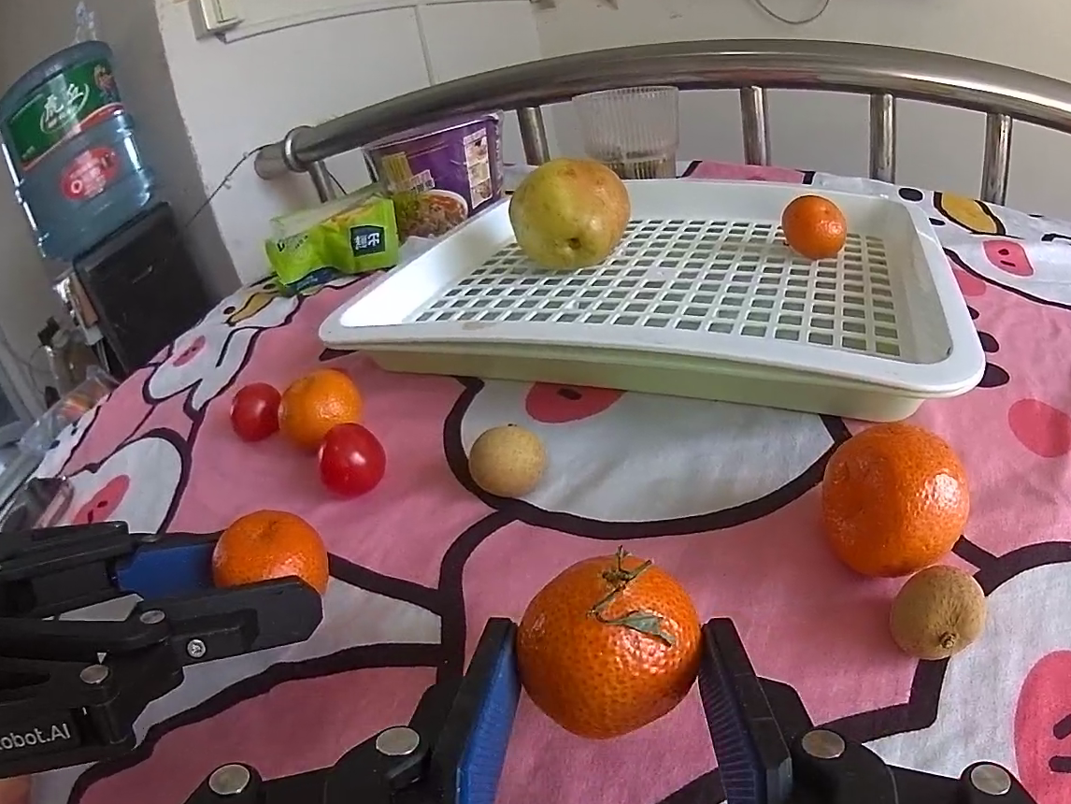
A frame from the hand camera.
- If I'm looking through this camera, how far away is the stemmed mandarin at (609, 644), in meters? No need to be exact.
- roughly 0.10 m
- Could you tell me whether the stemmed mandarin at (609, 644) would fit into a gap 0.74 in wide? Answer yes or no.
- no
